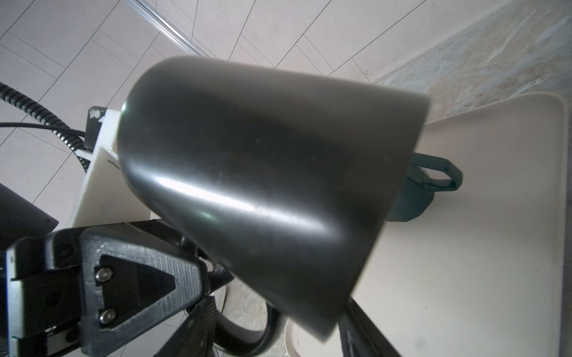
Input: What translation, in cm, carries the fingertip point onto the handle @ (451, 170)? Express it along the camera axes: x forward, y left, z up.
Output: (12.0, -18.8, 7.0)
Input: Suppose the fingertips of the gripper sit at the origin. Along the camera axes, x forward, y left, z up, where is the black mug, in cm?
Output: (16.2, -17.6, 3.9)
